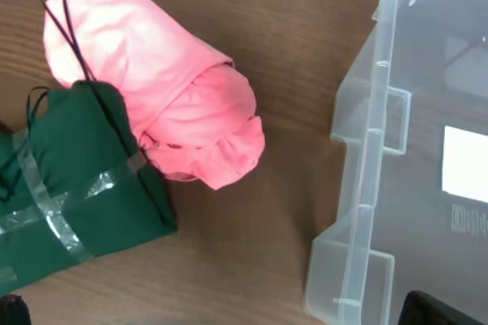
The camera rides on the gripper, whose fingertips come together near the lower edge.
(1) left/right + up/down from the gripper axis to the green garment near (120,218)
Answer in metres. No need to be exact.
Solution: Left by 0.07 m / down by 0.09 m.
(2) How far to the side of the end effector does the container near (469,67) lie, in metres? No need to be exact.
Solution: Right by 0.24 m.
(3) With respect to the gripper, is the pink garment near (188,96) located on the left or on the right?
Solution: Left.
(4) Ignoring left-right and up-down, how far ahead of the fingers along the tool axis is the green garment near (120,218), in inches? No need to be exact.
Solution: 8 in.
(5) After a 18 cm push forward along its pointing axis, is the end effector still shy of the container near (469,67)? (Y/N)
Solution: Y.
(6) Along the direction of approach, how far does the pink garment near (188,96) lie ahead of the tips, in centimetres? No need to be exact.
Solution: 25 cm.
